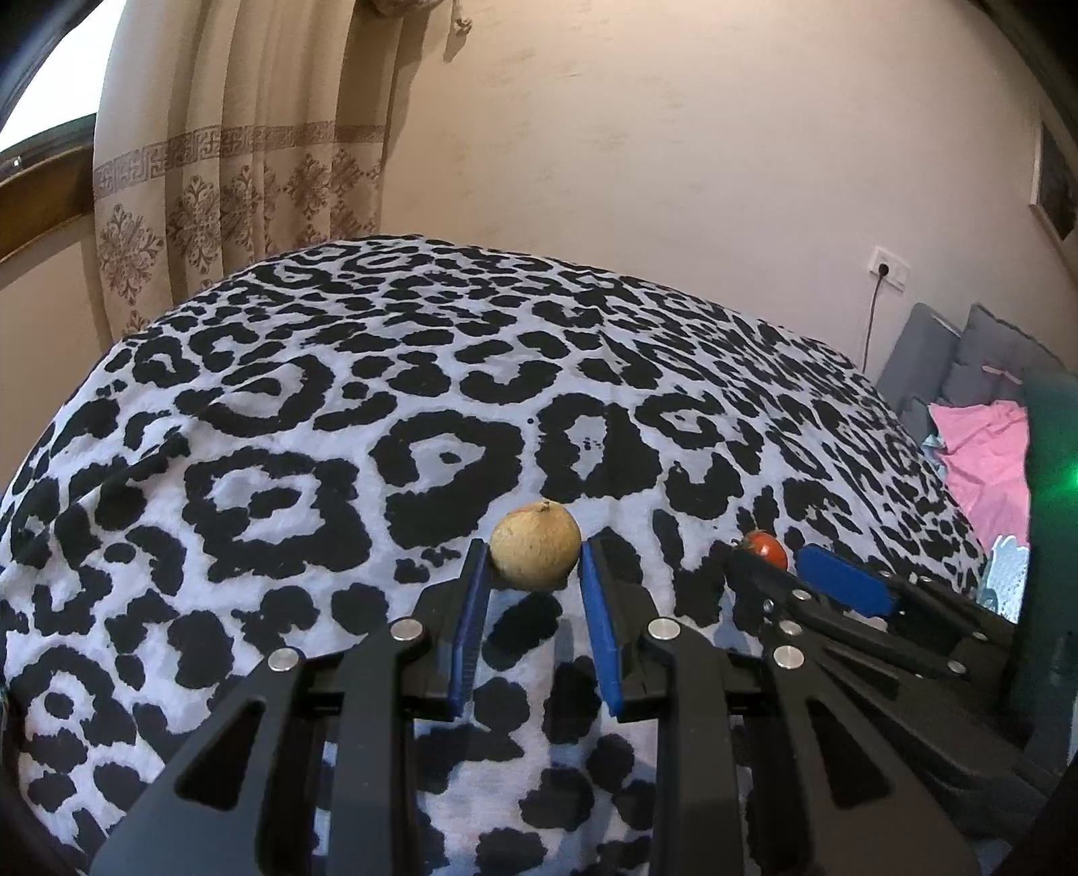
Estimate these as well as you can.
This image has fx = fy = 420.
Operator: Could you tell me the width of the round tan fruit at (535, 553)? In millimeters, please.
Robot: The round tan fruit at (535, 553): about 25 mm.
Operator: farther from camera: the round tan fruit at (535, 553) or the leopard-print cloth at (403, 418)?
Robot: It's the leopard-print cloth.
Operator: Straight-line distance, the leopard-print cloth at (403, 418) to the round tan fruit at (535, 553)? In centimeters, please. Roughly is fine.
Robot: Around 12 cm, point to point.
